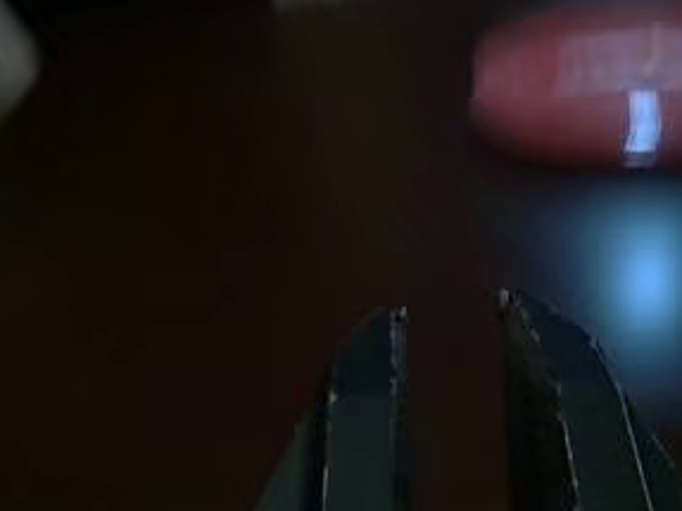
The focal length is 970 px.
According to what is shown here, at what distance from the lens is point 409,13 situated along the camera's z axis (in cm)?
82.7

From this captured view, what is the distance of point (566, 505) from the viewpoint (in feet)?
0.248

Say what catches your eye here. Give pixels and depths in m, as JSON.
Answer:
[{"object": "plate", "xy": [649, 81], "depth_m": 0.555}]

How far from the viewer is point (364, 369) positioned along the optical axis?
9.3 cm

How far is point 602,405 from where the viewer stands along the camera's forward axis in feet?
0.276

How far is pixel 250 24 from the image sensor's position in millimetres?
876

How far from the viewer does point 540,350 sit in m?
0.091

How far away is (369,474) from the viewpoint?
78 millimetres

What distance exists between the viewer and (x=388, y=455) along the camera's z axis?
80 millimetres
